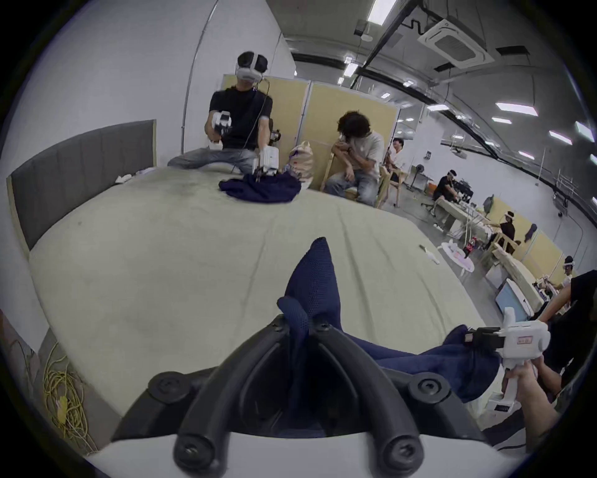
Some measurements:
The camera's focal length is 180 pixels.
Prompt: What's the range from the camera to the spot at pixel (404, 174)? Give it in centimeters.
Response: approximately 278.4cm

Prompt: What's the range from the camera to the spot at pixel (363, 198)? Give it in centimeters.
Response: approximately 134.4cm

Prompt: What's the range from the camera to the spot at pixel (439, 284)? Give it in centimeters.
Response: approximately 53.8cm

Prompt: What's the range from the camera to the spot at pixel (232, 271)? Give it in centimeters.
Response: approximately 40.5cm

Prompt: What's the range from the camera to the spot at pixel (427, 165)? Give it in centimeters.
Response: approximately 602.5cm

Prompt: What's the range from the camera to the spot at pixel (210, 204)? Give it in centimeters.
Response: approximately 65.0cm

